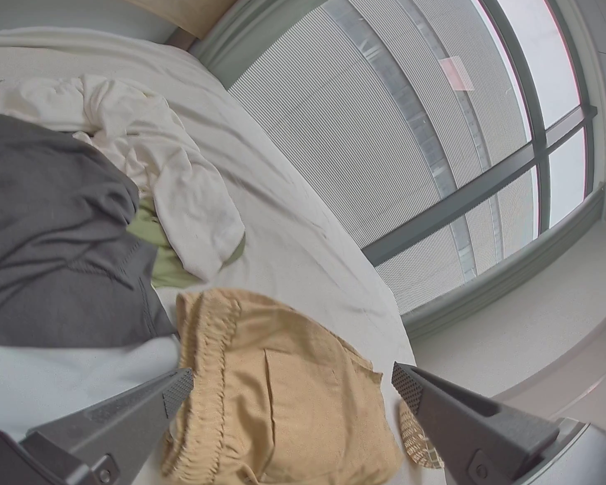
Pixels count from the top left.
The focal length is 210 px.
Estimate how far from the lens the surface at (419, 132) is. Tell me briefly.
From the lens, the surface at (419, 132) is about 1.095 meters away.
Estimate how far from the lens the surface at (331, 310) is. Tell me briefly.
From the lens, the surface at (331, 310) is about 0.450 meters away.
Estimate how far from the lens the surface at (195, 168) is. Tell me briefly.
From the lens, the surface at (195, 168) is about 0.247 meters away.
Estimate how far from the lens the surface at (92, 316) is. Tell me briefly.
From the lens, the surface at (92, 316) is about 0.091 meters away.
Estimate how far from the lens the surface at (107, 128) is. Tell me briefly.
From the lens, the surface at (107, 128) is about 0.142 meters away.
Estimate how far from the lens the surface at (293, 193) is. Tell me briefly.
From the lens, the surface at (293, 193) is about 0.703 meters away.
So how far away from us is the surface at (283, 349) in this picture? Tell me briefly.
The surface at (283, 349) is at a depth of 0.206 meters.
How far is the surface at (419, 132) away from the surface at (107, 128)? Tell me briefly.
The straight-line distance between the surface at (419, 132) and the surface at (107, 128) is 1.385 meters.
